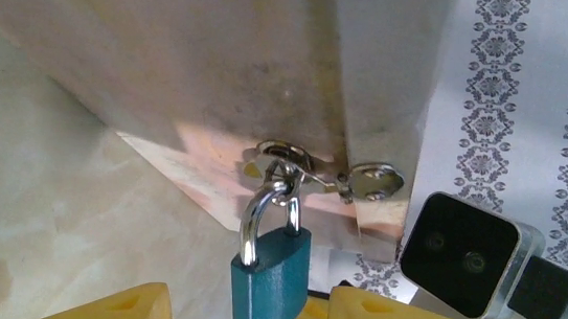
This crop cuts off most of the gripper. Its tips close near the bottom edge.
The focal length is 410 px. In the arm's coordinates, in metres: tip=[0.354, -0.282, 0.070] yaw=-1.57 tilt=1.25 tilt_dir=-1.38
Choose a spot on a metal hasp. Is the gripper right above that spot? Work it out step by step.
Metal hasp: at (372, 181)
Going straight down, the gripper lands at: (62, 265)
Error right in the picture ≈ 0.016 m
Error up in the picture ≈ 0.028 m
Picture right, in the arm's axes = (cos(yaw), sin(yaw)) = (cos(-1.57), sin(-1.57)) = (0.001, -1.000)
Picture up, in the arm's axes = (-sin(yaw), cos(yaw)) = (1.000, 0.001)
Move = error right × picture right + error up × picture up = 0.016 × (0.001, -1.000) + 0.028 × (1.000, 0.001) = (0.028, -0.016) m
New position = tip + move = (0.354, -0.282) + (0.028, -0.016) = (0.382, -0.298) m
Distance to move = √(0.028² + (-0.016)²) = 0.032 m
Lined up (within 0.02 m)? 0.032 ≥ 0.02, so no
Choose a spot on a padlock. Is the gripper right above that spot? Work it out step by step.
Padlock: at (270, 265)
Going straight down, the gripper lands at: (62, 265)
Error right in the picture ≈ 0.012 m
Error up in the picture ≈ 0.004 m
Picture right, in the arm's axes = (cos(yaw), sin(yaw)) = (cos(-1.57), sin(-1.57)) = (0.001, -1.000)
Picture up, in the arm's axes = (-sin(yaw), cos(yaw)) = (1.000, 0.001)
Move = error right × picture right + error up × picture up = 0.012 × (0.001, -1.000) + 0.004 × (1.000, 0.001) = (0.004, -0.012) m
New position = tip + move = (0.354, -0.282) + (0.004, -0.012) = (0.358, -0.294) m
Distance to move = √(0.004² + (-0.012)²) = 0.013 m
Lined up (within 0.02 m)? 0.013 < 0.02, so yes
